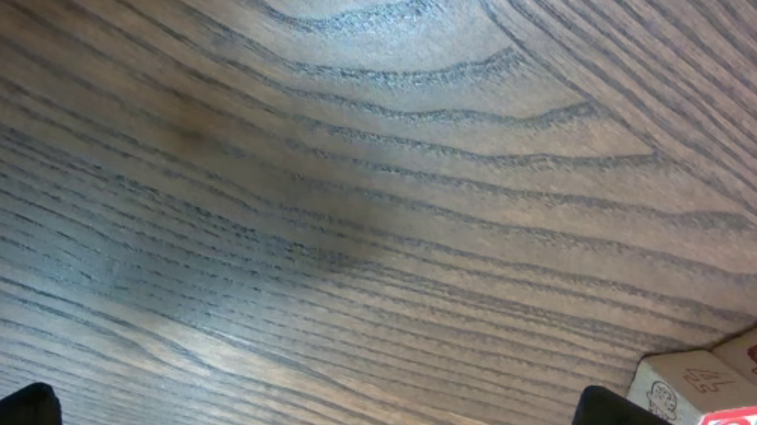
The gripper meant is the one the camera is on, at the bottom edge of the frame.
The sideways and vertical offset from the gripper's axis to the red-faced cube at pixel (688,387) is 14.4 centimeters right and 5.9 centimeters down.
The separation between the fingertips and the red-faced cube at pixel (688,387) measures 17.0 centimeters.
